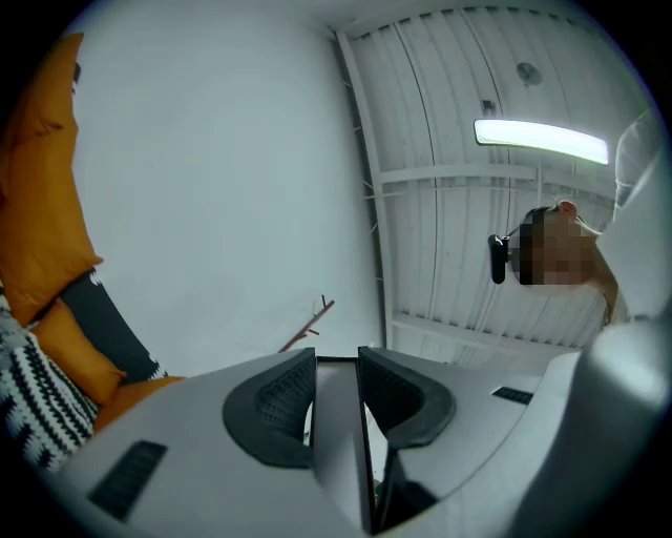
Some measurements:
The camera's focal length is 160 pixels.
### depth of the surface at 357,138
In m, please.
1.3

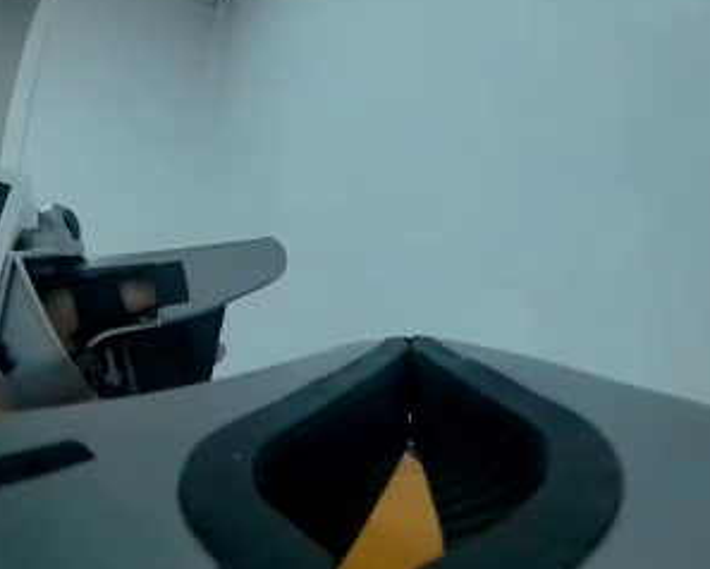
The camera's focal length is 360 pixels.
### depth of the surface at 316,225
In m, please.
1.0

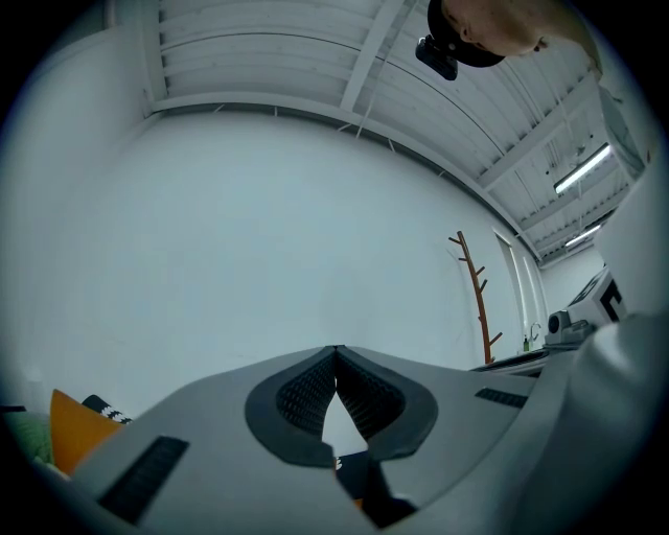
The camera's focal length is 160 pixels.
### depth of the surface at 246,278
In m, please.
0.5

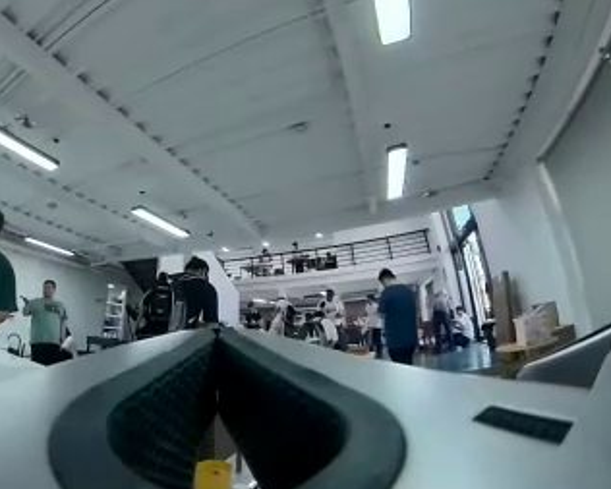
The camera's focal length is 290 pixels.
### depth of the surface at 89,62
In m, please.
1.4

